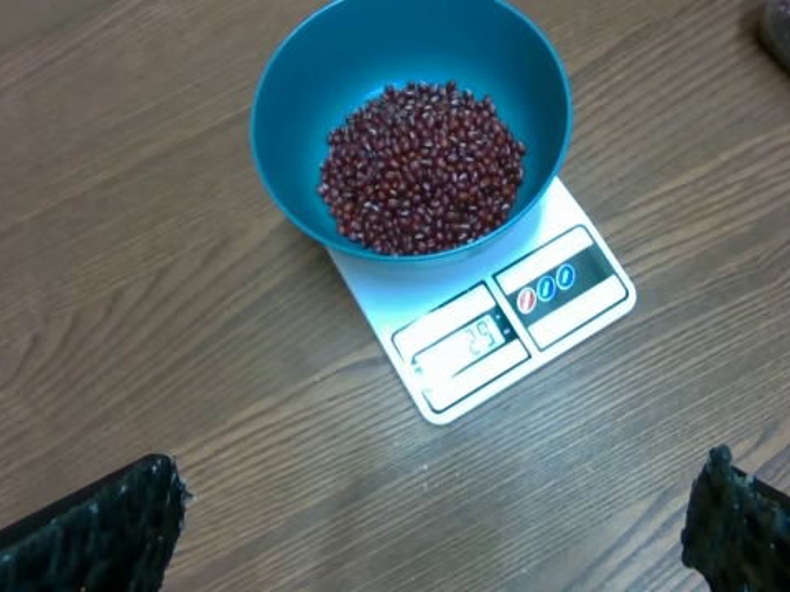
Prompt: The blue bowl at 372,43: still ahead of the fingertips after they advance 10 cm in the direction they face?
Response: Yes.

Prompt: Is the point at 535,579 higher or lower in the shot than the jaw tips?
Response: Lower.

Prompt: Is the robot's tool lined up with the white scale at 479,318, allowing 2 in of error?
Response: No.

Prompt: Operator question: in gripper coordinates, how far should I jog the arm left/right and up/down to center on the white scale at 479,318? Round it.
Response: 2 cm right, 8 cm down.

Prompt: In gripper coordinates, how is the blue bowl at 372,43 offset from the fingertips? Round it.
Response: 4 cm left, 7 cm up, 29 cm forward.

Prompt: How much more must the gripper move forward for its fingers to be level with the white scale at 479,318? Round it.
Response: Approx. 22 cm.

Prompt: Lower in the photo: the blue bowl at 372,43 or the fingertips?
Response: The fingertips.

